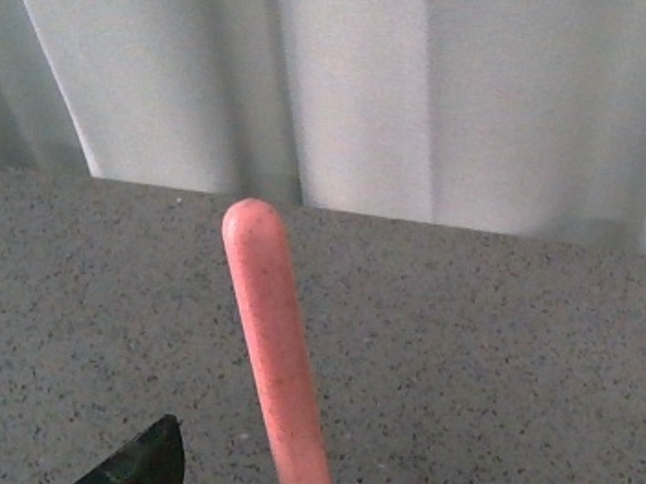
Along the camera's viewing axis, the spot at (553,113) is 13.4 inches out.
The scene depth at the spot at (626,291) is 13.6 inches.
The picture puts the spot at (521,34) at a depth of 12.0 inches.
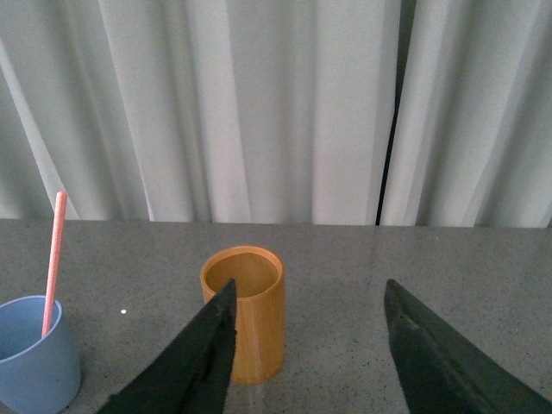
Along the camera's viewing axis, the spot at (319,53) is 19.6 inches out.
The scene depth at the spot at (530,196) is 24.0 inches.
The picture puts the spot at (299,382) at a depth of 14.5 inches.
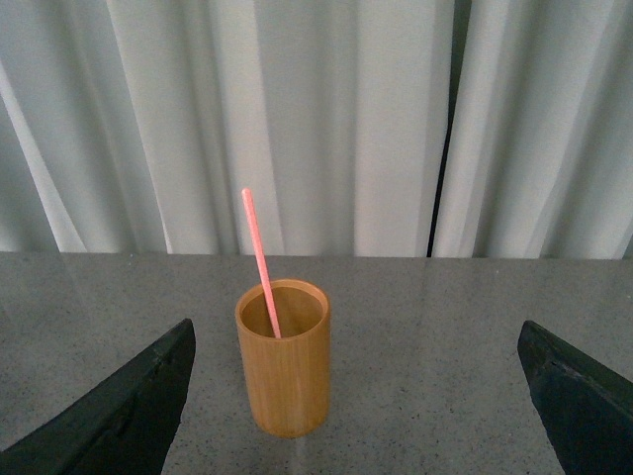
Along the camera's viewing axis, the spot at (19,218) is 26.5 inches out.
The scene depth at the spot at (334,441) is 14.4 inches.
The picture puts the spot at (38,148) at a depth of 22.1 inches.
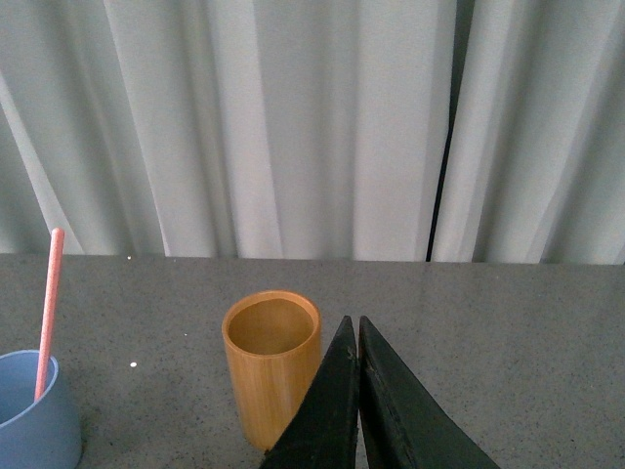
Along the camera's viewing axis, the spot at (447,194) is 22.8 inches out.
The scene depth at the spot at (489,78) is 18.7 inches.
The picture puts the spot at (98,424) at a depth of 15.1 inches.
